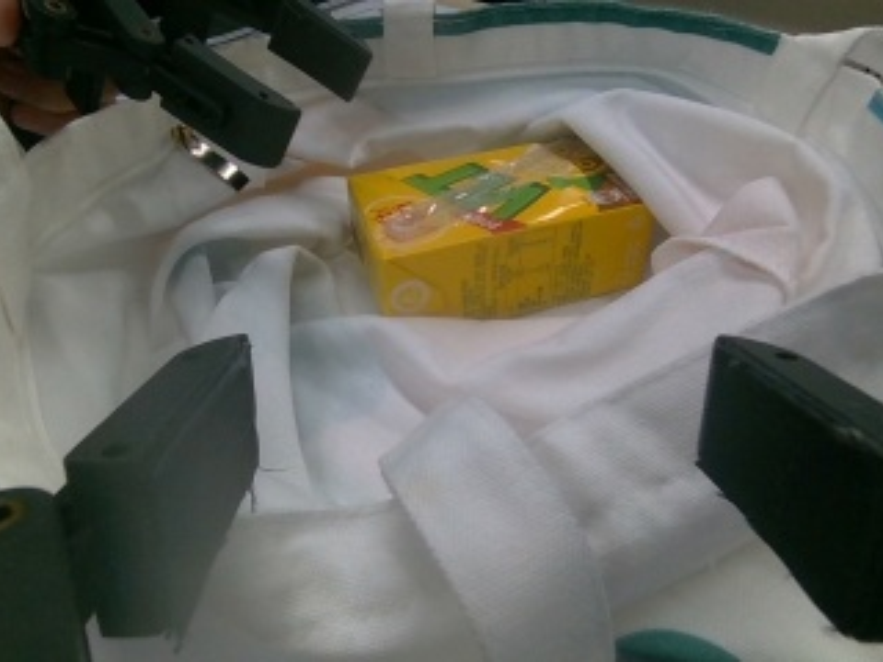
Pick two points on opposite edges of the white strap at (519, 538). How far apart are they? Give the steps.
Physical size ≈ 2.1 cm
Opposite edges: (448, 578), (568, 511)
Apparent size = √((568 - 448)² + (578 - 511)²) = 137 px
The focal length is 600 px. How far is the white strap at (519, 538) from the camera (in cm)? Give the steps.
Depth = focal length · physical size / apparent size = 600 · 2.1 / 137 = 9.2 cm
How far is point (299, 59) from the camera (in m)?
0.24
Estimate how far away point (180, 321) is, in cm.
22.3
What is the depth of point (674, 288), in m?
0.18
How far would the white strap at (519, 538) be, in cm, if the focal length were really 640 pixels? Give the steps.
Depth = focal length · physical size / apparent size = 640 · 2.1 / 137 = 9.8 cm
